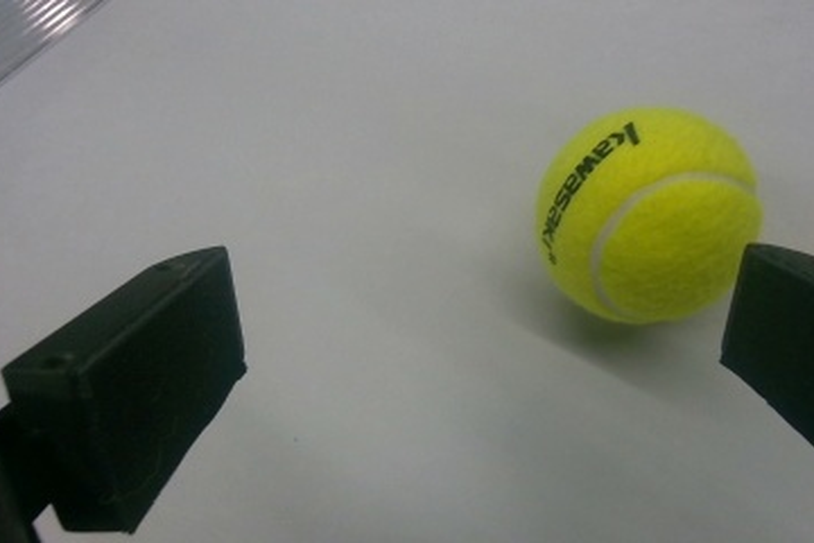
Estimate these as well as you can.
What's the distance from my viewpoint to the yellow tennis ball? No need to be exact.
13 cm
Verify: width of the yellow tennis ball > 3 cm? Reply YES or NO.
YES
